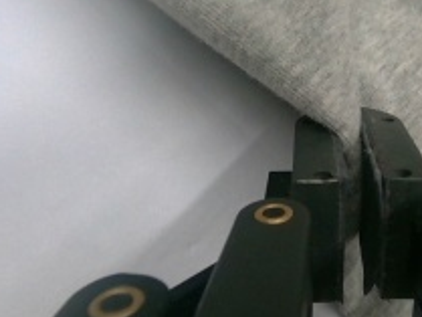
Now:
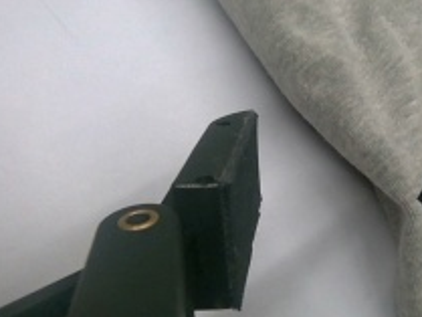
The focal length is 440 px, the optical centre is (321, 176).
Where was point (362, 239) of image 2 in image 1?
hidden
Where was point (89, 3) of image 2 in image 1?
out of view
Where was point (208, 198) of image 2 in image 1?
on the gripper
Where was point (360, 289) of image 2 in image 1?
out of view
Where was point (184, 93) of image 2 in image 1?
out of view
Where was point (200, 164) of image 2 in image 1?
on the gripper
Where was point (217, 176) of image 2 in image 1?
on the gripper
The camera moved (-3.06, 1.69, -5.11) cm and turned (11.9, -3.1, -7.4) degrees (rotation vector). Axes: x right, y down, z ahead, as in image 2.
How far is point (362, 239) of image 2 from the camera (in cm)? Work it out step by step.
Match in image 1: hidden, so can't triangulate
Estimated depth ≈ 14.7 cm
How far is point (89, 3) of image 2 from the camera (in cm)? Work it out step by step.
Match in image 1: out of view, so can't triangulate
Estimated depth ≈ 16.4 cm
